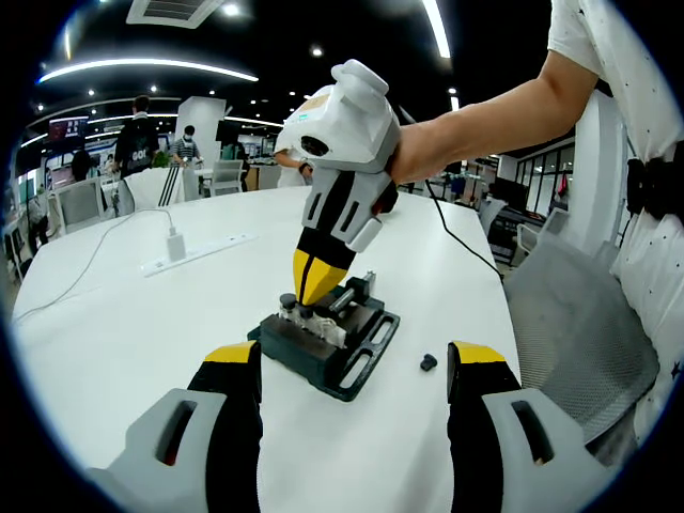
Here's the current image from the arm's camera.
The spot at (297, 377) is it farther from camera than the spot at (460, 235)? Yes or no? -> No
The vials at pixel (301, 311) or the spot at (218, 179), farther from camera? Reply in plain English. -> Comparing how far the vials at pixel (301, 311) and the spot at (218, 179) are from the camera, the farther is the spot at (218, 179).
camera to the spot at (311, 374) distance pls
Reply in plain English. -> The camera is separated from the spot at (311, 374) by 19 centimetres.
Does the spot at (354, 173) sit beyond the 8 centimetres mark from the camera? Yes or no? -> Yes
Depth-wise, which is further back, the spot at (512, 362) or the spot at (265, 198)? Reply in plain English. -> Ranking the spot at (512, 362) and the spot at (265, 198) by depth, the farther comes out as the spot at (265, 198).
